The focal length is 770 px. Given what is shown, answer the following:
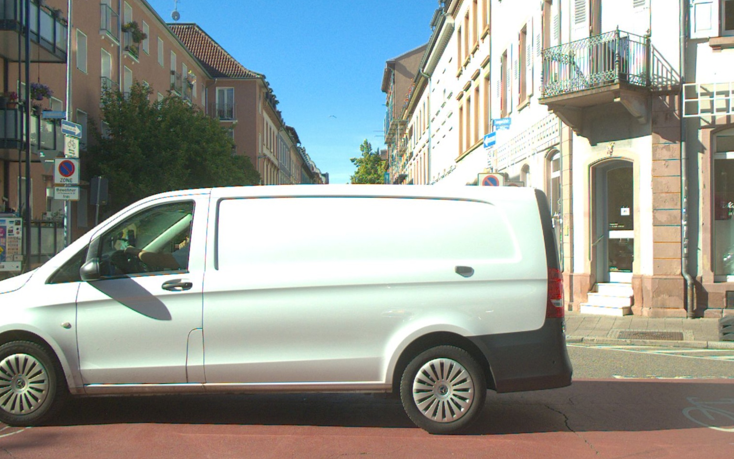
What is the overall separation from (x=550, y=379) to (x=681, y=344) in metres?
6.97

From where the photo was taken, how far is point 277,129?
70900mm

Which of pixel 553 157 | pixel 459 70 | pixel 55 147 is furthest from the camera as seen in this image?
pixel 459 70

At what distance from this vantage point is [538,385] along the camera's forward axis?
19.4 ft

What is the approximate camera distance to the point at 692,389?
745cm

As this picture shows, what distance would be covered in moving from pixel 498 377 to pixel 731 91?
428 inches

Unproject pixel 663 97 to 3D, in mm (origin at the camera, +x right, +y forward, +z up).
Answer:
(5711, 14670, 2423)

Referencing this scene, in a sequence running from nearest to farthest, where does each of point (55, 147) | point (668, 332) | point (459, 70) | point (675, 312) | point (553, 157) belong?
point (668, 332) < point (675, 312) < point (553, 157) < point (55, 147) < point (459, 70)

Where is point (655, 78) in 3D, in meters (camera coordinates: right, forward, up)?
(5.59, 14.75, 2.80)

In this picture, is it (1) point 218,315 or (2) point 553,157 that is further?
(2) point 553,157

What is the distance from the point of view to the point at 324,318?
19.6 ft

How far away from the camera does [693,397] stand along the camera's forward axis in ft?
23.0

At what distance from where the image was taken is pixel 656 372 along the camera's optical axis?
8702 millimetres

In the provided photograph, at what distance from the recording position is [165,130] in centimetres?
2943

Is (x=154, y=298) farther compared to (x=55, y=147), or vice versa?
(x=55, y=147)

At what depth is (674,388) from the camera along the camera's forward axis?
7500mm

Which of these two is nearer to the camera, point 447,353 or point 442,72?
point 447,353

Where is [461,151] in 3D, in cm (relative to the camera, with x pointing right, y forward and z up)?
(425, 3429, 333)

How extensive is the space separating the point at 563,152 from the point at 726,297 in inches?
178

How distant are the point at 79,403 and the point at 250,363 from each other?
55.8 inches

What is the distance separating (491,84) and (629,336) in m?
14.7

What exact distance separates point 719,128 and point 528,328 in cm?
1052

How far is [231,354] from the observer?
6.14m
